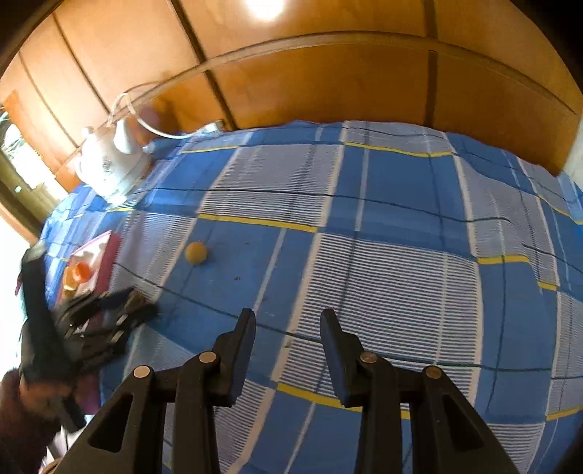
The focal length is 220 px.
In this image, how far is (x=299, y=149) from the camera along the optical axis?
305mm

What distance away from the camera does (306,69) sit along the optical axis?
268mm

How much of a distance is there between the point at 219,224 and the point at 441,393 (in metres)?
0.270

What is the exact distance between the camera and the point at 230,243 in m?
0.250

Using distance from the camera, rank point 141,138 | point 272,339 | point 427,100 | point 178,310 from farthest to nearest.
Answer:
point 141,138
point 427,100
point 178,310
point 272,339

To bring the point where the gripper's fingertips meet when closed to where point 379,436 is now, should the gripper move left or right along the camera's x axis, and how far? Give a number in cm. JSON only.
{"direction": "right", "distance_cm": 2.3}

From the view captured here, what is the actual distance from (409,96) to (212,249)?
37.9 centimetres

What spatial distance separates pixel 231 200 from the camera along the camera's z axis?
0.284 m

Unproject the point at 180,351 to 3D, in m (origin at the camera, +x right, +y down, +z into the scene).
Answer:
(-0.108, 0.099, 0.196)

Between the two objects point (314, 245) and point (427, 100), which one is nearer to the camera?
point (314, 245)

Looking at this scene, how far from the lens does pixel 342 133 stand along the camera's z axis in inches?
11.86

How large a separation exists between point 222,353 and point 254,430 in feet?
0.421

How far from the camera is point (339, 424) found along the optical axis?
134 millimetres

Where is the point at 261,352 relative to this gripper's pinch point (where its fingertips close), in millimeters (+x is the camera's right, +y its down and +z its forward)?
(-23, 49, 53)

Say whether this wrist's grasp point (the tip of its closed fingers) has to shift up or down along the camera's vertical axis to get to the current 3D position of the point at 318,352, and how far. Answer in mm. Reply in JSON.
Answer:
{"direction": "down", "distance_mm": 43}

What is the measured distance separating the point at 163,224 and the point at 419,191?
0.350m

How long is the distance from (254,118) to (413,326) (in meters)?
0.435

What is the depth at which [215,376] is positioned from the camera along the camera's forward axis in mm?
66

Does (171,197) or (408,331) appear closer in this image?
(408,331)

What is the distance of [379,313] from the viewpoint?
0.573ft

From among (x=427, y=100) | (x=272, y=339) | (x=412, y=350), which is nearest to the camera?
(x=412, y=350)

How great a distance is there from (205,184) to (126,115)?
1.359 feet

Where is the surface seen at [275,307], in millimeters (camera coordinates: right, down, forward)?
(-10, 48, 201)

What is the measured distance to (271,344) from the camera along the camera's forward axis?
0.184 m

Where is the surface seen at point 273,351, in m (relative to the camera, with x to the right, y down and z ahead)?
(-0.011, 0.083, 0.180)

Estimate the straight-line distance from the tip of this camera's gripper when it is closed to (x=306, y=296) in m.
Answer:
0.071

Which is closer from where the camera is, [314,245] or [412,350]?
[412,350]
